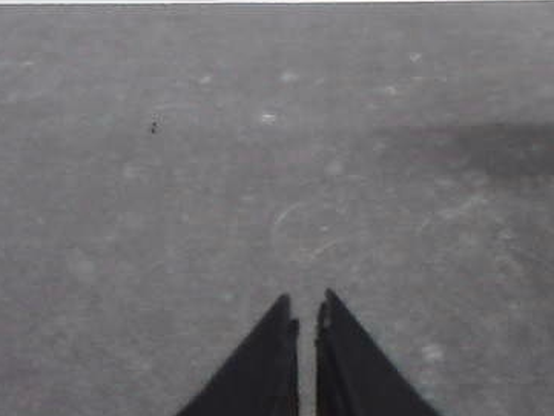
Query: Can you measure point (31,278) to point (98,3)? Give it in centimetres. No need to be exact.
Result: approx 45 centimetres
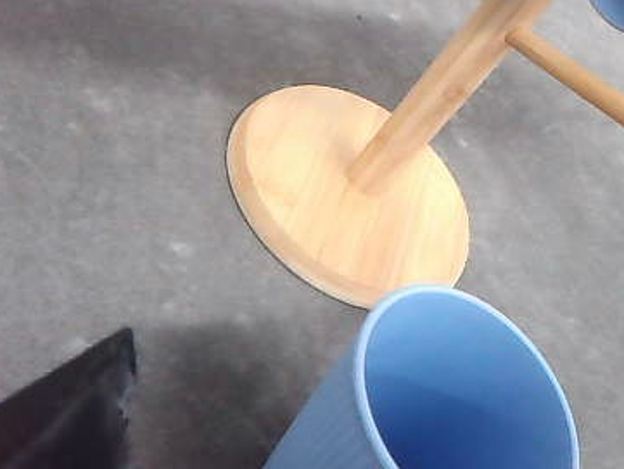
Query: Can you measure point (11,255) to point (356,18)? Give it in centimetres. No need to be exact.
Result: approx 33 centimetres
